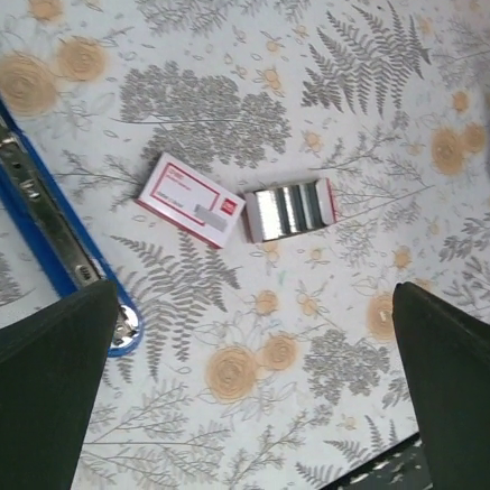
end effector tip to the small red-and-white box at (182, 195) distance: 0.190 m
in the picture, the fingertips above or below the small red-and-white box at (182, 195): below
